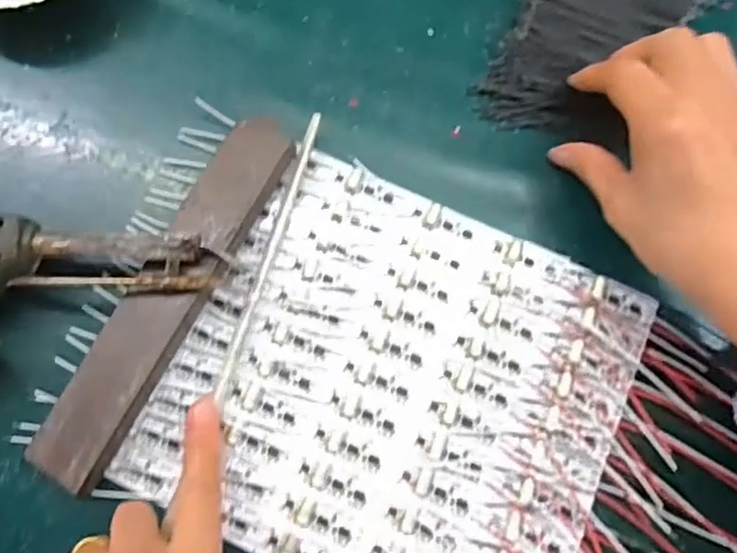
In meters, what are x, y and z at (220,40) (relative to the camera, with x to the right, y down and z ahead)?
(-0.086, -0.137, 0.362)

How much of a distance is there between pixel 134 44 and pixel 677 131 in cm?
28.0

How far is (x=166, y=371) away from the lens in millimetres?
324

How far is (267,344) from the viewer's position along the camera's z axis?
335mm

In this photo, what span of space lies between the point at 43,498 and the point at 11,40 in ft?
0.810

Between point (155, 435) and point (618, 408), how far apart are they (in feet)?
0.755

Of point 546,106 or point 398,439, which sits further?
point 546,106

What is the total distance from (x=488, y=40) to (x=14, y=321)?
0.303m

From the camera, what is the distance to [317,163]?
353 millimetres

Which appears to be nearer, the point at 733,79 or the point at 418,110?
the point at 733,79

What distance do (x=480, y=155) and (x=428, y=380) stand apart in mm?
128

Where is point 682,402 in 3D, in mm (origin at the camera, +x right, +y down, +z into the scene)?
(149, 59, 342)

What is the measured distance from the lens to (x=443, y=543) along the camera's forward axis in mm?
330

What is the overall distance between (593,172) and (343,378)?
16.4 centimetres

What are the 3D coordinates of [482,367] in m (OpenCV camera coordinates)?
(0.056, 0.045, 0.346)

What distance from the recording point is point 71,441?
0.301 meters

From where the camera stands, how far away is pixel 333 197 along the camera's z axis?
13.87 inches

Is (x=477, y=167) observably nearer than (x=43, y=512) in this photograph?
No

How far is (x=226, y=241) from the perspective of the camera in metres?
0.320

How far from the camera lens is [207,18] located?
0.363m

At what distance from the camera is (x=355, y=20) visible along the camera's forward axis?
1.220 feet
